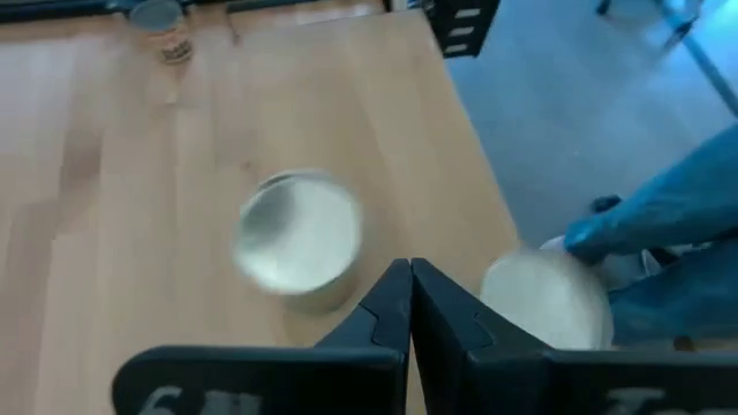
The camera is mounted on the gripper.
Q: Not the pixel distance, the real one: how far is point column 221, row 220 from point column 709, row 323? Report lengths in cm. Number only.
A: 98.1
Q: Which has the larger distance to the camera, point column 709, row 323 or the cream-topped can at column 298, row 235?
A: point column 709, row 323
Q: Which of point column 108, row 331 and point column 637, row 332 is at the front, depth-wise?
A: point column 108, row 331
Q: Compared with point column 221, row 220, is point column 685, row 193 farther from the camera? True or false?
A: true
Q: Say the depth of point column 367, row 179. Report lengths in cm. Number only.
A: 31.8
